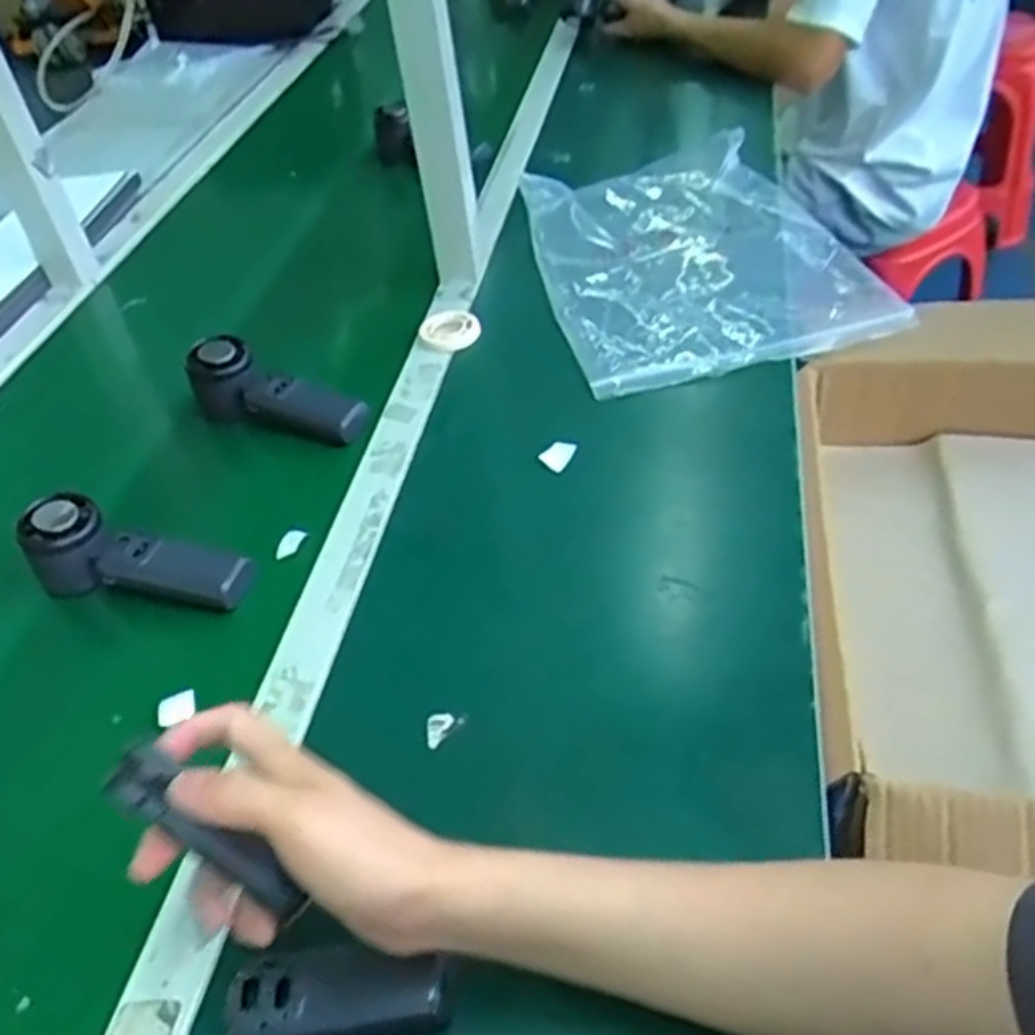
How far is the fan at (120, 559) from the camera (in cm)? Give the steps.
Edges: (16, 522), (235, 607)
Real span ≈ 16.5 cm
Span in the image = √((235 - 16)² + (607 - 522)²) = 235 px
Focal length ≈ 940 px
Depth = focal length × real span / span in the image = 940 × 16.5 / 235 = 66.0 cm
